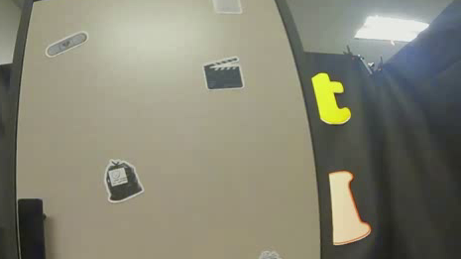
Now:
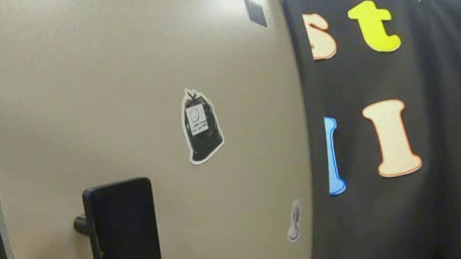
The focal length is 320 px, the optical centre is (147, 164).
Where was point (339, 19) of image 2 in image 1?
hidden
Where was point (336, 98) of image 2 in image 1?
hidden
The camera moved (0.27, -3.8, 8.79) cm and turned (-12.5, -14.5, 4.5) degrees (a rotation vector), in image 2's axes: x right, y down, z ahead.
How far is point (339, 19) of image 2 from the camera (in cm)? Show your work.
In image 1: hidden, so can't triangulate
Estimated depth ≈ 89.9 cm
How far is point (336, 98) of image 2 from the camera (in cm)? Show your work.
In image 1: hidden, so can't triangulate
Estimated depth ≈ 91.1 cm
